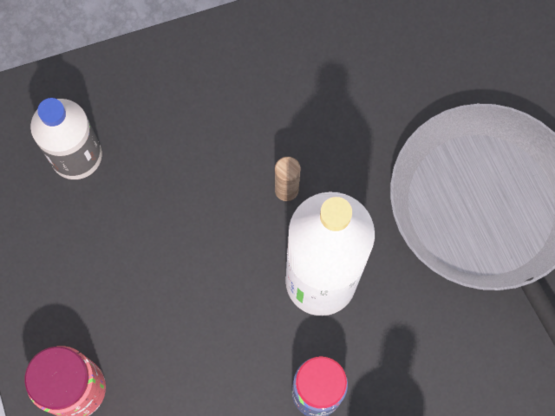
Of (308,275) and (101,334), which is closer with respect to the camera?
(308,275)

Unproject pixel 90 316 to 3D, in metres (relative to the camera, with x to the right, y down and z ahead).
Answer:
(-0.230, 0.134, 1.243)

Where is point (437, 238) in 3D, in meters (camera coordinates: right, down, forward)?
(0.201, 0.039, 1.269)

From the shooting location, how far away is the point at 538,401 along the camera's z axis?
121.7cm

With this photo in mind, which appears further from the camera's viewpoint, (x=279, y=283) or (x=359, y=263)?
(x=279, y=283)

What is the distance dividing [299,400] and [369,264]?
22.2 cm

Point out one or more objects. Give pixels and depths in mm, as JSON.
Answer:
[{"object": "cylinder", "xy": [287, 178], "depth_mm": 1203}]

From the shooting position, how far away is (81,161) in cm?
124.0

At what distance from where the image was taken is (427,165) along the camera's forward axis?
129.6 centimetres

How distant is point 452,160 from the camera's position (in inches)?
51.09

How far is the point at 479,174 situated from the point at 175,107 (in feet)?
1.322

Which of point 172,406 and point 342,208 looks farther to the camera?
point 172,406

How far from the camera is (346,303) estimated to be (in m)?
1.232

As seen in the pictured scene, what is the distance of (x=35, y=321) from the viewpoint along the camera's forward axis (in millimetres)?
1241

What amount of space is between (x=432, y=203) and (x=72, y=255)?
458mm

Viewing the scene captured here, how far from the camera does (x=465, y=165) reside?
129.6cm

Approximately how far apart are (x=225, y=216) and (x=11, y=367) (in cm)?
32.0

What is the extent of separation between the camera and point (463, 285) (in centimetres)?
121.0
